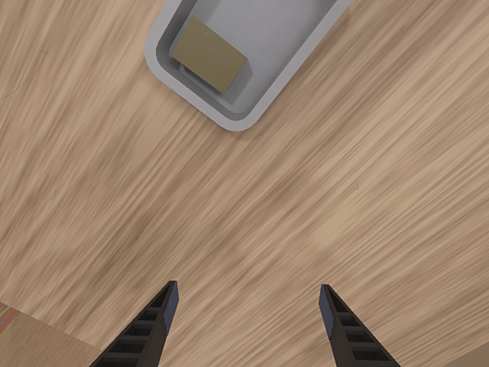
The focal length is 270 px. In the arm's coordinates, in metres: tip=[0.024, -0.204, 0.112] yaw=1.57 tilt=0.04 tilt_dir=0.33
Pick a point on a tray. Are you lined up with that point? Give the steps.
Tray: pixel (253, 37)
Spot straight below the gripper: (248, 188)
Offset right in the picture: about 0.002 m
Offset up in the picture: about 0.116 m
Picture right, in the arm's axes = (cos(yaw), sin(yaw)) = (cos(1.57), sin(1.57)) = (0.001, 1.000)
Picture up, in the arm's axes = (-sin(yaw), cos(yaw)) = (-1.000, 0.001)
Move = offset right * picture right + offset up * picture up = 0.002 * (0.001, 1.000) + 0.116 * (-1.000, 0.001) = (-0.116, 0.002) m
Target = tip + move = (0.024, -0.204) + (-0.116, 0.002) = (-0.092, -0.202) m
Length of the move = sqrt((-0.116)^2 + 0.002^2) = 0.116 m
Lined up (within 0.02 m)? 0.116 >= 0.02, so no
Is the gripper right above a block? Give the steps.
Block: pixel (208, 55)
Spot straight below the gripper: (248, 188)
Offset right in the picture: about -0.027 m
Offset up in the picture: about 0.105 m
Picture right, in the arm's axes = (cos(yaw), sin(yaw)) = (cos(1.57), sin(1.57)) = (0.001, 1.000)
Picture up, in the arm's axes = (-sin(yaw), cos(yaw)) = (-1.000, 0.001)
Move = offset right * picture right + offset up * picture up = -0.027 * (0.001, 1.000) + 0.105 * (-1.000, 0.001) = (-0.105, -0.027) m
Target = tip + move = (0.024, -0.204) + (-0.105, -0.027) = (-0.081, -0.231) m
Length of the move = sqrt((-0.105)^2 + (-0.027)^2) = 0.108 m
Lined up (within 0.02 m)? 0.108 >= 0.02, so no
